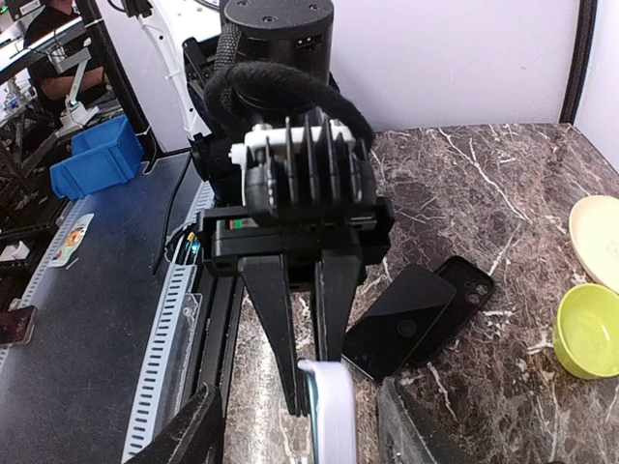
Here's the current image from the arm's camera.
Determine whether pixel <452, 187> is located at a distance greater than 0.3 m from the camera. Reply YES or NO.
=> YES
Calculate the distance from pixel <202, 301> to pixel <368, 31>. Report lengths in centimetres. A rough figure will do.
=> 55
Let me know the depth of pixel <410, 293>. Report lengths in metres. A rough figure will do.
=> 0.36
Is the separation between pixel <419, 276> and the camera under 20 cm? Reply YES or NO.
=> NO
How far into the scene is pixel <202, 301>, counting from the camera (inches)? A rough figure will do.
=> 17
